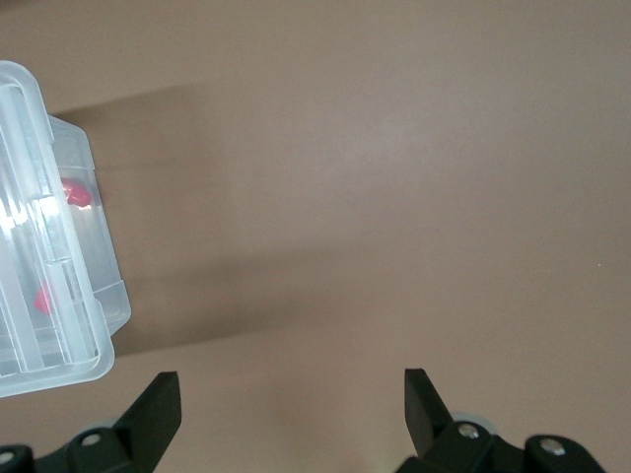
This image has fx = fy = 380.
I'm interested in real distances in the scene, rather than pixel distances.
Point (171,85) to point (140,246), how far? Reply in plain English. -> 26.9 centimeters or so.
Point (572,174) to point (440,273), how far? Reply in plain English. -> 25.8 centimeters or so.
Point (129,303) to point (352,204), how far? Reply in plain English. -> 41.4 centimeters or so.
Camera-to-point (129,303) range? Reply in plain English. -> 65.0 centimeters.
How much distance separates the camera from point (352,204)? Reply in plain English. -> 61.8 centimeters.
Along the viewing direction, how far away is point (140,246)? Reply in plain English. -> Depth: 63.8 centimeters.
